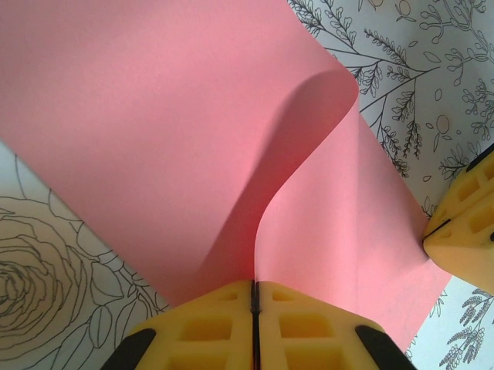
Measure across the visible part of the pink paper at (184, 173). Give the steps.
Actual size ≈ 12.6 cm
Opposite edges: (38, 173), (397, 173)
Size in pixels = 397 − 38 = 359 px
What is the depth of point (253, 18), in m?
0.10
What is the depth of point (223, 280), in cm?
9.4
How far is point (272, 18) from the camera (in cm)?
10.4
